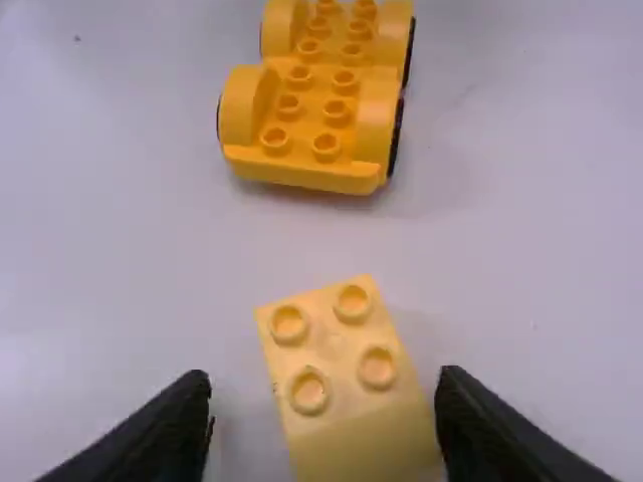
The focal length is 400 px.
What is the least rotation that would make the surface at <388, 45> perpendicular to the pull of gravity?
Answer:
approx. 55 degrees
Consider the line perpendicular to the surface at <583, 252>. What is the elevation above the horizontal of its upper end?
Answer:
approx. 90 degrees
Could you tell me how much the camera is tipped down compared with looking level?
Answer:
approx. 58 degrees
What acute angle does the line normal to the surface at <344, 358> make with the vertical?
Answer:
approx. 3 degrees
